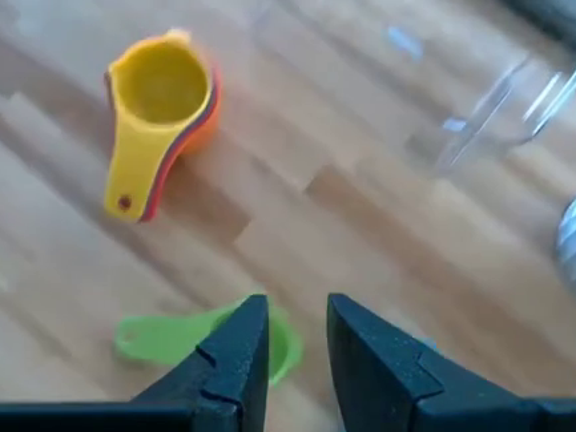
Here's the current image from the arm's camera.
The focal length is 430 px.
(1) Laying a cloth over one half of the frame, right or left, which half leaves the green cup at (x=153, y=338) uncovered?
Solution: right
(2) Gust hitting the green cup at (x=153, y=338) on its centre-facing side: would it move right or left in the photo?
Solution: left
